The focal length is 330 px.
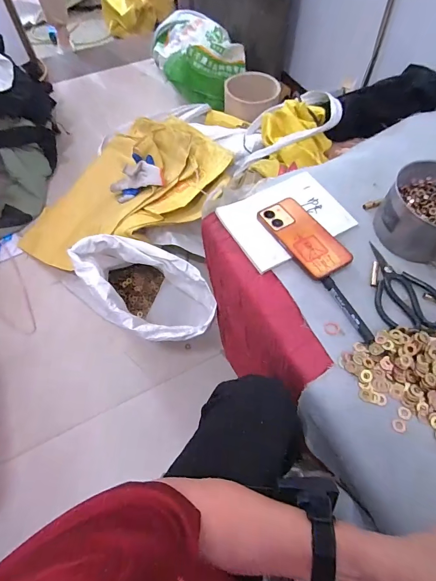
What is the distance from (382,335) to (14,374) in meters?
0.885

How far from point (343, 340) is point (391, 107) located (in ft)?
2.317

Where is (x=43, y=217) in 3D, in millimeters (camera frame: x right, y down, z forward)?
(-605, -253, 1152)

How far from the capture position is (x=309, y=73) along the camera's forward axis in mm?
1264

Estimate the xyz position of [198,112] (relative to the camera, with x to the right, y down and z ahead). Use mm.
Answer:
(-76, -685, 1274)

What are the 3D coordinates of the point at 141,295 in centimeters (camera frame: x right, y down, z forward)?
(-23.1, 1.6, 100.7)

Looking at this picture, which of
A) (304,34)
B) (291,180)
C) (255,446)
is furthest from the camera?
(304,34)

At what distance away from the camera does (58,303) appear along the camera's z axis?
99.9 cm

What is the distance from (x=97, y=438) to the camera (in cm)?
82.1

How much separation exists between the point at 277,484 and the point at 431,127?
0.676 meters

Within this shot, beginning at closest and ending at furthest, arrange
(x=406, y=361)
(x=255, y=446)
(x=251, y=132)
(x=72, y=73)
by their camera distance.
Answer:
(x=255, y=446)
(x=406, y=361)
(x=251, y=132)
(x=72, y=73)

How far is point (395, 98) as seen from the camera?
83.8cm

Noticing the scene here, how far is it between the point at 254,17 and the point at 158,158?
0.657 metres

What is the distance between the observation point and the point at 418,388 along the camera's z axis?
44.0 centimetres

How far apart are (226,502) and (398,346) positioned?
1.004ft

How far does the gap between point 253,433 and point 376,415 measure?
6.42 inches

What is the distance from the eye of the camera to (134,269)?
1.047 meters

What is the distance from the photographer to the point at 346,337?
0.481m

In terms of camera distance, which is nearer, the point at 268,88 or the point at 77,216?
the point at 77,216

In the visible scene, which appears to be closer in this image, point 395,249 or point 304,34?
point 395,249

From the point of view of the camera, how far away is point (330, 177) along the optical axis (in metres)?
0.652

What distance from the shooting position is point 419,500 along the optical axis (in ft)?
1.268

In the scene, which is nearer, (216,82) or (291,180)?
(291,180)
